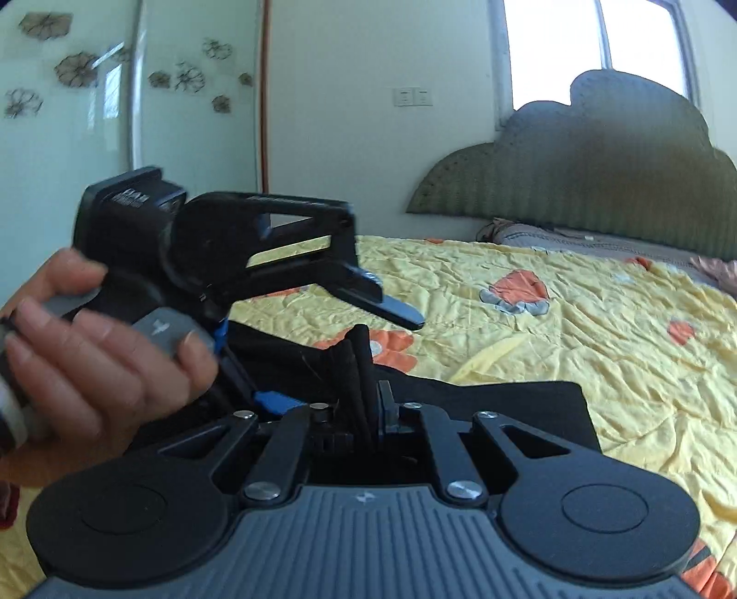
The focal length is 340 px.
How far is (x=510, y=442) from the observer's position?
7.1 centimetres

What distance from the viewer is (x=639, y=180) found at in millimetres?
1089

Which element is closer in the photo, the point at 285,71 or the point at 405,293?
the point at 405,293

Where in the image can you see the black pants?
[507,406]

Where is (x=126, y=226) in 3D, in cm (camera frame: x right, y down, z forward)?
(-10.6, -3.8, 12.4)

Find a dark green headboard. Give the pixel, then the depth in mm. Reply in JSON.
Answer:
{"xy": [599, 175], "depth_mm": 1157}

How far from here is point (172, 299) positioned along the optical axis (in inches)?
5.50

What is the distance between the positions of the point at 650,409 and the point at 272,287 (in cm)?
30.6

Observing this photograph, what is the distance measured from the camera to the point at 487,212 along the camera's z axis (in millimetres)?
1391

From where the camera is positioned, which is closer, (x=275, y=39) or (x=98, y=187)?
(x=98, y=187)

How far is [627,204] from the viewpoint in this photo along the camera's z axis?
1153 mm

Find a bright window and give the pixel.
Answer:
(594, 46)

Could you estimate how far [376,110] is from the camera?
1405 mm

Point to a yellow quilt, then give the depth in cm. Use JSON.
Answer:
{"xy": [576, 323], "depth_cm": 37.0}

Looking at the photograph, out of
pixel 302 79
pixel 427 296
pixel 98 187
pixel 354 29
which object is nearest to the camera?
pixel 98 187

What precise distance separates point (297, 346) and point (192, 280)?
15.8 centimetres

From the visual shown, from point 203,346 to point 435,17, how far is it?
1751 mm

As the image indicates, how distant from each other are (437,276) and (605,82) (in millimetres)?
1413

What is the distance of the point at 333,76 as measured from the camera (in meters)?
1.390

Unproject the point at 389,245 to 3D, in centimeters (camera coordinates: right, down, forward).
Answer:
(5.5, -14.1, 73.9)

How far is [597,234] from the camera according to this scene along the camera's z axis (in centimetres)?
124.3
